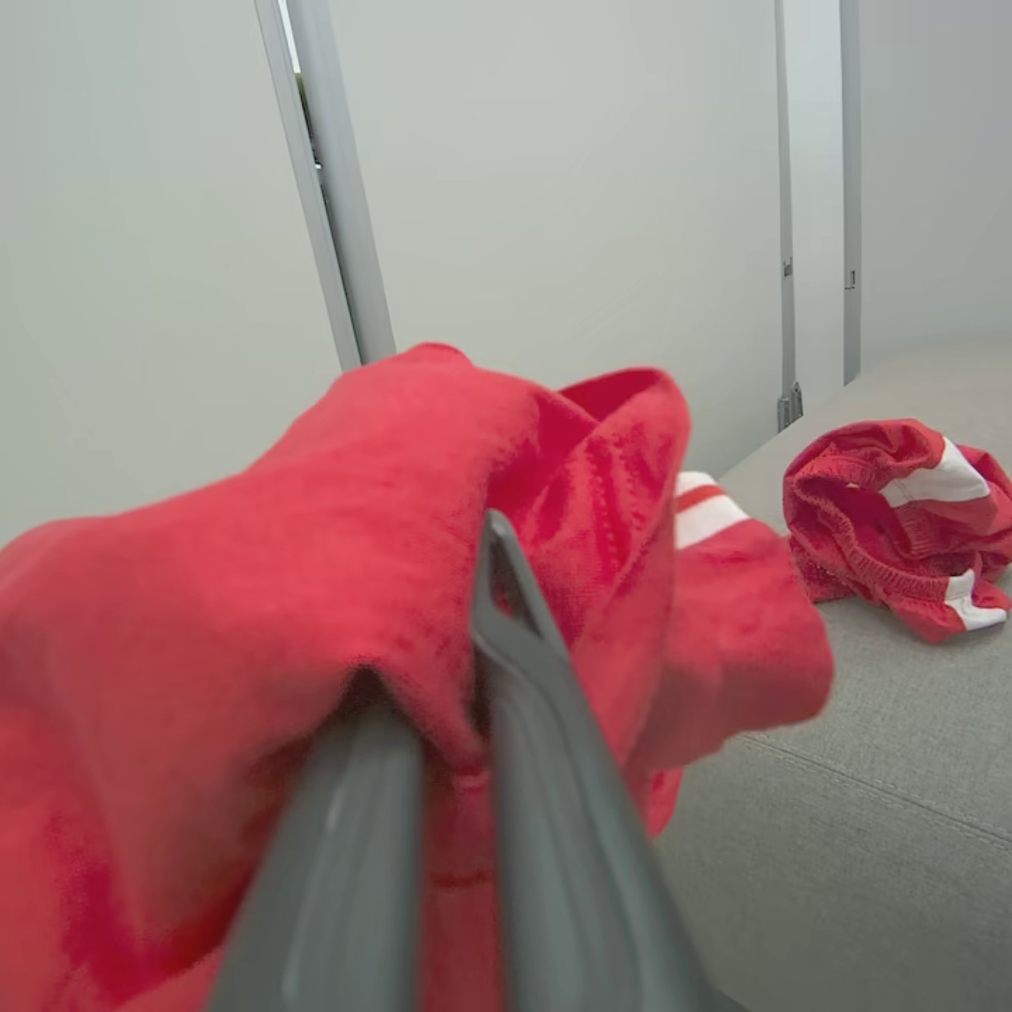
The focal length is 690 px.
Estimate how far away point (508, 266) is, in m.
0.879
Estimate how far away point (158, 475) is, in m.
0.599
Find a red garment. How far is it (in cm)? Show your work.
Position in the image: (905, 517)
Endpoints: (786, 481), (1009, 562)
Span in the image = sqrt((1009 - 786)^2 + (562 - 481)^2) = 237 px
Physical span: about 15.2 cm
Distance = focal length * physical span / span in the image = 690 * 15.2 / 237 = 44.3 cm
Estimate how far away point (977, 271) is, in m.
1.275
